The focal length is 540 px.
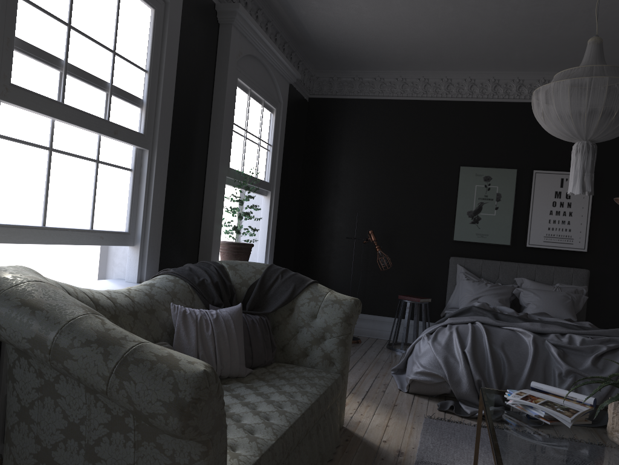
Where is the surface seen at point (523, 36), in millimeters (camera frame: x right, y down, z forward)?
(2460, -2381, 6169)

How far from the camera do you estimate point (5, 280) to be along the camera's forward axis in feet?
6.03

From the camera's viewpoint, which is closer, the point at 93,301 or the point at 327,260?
the point at 93,301

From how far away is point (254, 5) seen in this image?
5.75 meters

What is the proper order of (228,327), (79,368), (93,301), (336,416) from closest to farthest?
(79,368)
(93,301)
(228,327)
(336,416)

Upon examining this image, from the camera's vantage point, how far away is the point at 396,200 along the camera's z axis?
25.8ft

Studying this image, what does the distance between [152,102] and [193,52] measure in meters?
0.97

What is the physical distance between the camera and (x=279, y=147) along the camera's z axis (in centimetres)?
671

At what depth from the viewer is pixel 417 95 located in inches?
307

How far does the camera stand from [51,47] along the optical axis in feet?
9.80

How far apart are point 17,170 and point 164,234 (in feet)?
5.43

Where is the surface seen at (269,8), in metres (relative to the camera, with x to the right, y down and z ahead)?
(-0.45, -2.64, 6.04)

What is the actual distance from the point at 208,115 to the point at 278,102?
171cm

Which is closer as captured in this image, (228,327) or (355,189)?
(228,327)

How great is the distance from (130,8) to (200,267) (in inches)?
72.0

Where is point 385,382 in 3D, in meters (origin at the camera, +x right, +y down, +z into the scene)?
(0.77, 1.39, 5.37)

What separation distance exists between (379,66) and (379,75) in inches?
7.9

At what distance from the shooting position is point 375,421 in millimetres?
4147

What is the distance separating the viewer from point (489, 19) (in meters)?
5.81

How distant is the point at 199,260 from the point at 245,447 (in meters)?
3.01

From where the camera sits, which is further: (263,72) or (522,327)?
(263,72)

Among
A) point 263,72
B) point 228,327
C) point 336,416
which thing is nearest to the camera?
point 228,327

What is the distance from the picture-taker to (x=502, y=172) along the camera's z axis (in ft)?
24.4
